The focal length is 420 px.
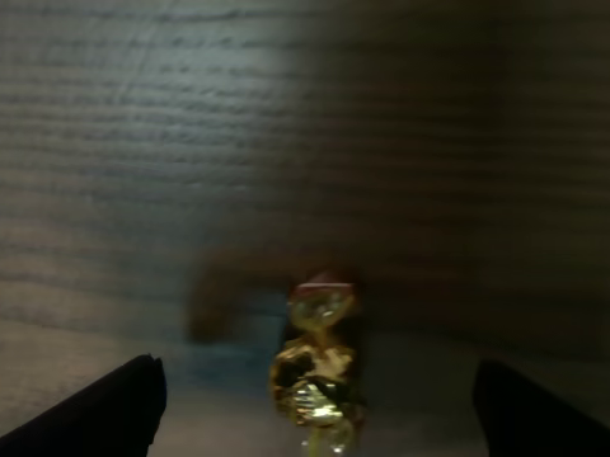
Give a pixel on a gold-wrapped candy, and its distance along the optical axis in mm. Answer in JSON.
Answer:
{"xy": [322, 368], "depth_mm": 95}

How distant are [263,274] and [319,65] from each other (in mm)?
49

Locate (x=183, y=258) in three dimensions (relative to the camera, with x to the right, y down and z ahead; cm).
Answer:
(-2.9, 0.7, 10.2)

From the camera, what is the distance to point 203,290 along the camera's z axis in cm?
10.4

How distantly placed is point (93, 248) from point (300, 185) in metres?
0.053

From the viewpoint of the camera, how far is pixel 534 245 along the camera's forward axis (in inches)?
3.68

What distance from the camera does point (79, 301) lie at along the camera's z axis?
0.108m

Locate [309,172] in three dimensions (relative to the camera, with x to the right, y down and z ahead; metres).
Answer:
(0.001, -0.013, 0.093)

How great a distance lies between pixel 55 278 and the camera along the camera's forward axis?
0.107 meters

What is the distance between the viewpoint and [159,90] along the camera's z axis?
0.090m

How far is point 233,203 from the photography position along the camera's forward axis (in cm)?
9.7

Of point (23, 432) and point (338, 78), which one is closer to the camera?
point (23, 432)

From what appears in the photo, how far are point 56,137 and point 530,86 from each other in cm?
10.3

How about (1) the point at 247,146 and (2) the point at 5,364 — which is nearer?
(1) the point at 247,146

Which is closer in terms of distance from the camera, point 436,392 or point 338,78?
point 338,78

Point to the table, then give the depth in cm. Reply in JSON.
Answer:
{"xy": [174, 128], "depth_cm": 9.2}

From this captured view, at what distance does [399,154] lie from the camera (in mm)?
90

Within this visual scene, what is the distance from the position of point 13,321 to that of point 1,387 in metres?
0.022

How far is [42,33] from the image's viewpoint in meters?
0.089
